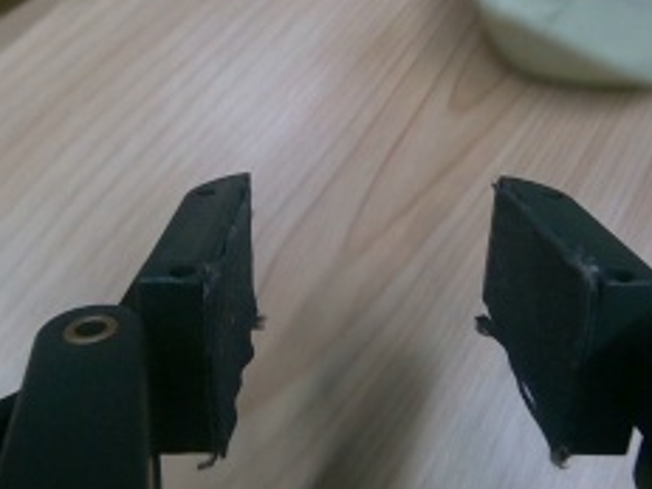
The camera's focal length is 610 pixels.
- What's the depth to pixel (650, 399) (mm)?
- 74 millimetres
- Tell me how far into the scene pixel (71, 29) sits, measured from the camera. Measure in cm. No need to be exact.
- 15 centimetres
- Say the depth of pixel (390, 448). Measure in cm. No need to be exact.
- 12 centimetres
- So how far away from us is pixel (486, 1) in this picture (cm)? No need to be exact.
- 15 centimetres
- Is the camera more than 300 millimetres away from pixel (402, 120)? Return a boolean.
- false
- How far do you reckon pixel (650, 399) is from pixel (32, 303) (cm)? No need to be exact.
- 11 centimetres
